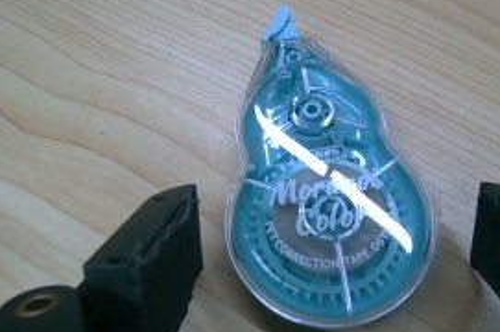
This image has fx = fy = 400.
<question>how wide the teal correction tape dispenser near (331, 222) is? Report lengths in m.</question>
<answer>0.047 meters</answer>
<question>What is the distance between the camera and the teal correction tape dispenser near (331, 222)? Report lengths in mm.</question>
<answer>94 millimeters</answer>
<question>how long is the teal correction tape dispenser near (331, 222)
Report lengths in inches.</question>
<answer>2.7 inches</answer>
